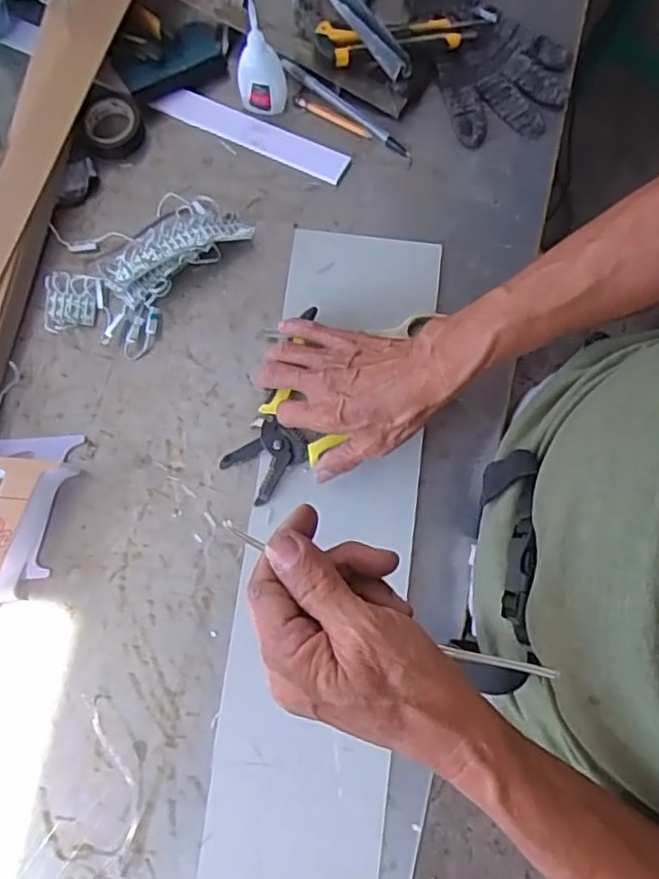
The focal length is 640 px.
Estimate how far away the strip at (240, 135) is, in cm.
61.6
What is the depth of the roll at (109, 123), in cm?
61.5
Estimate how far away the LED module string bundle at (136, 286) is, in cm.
57.6
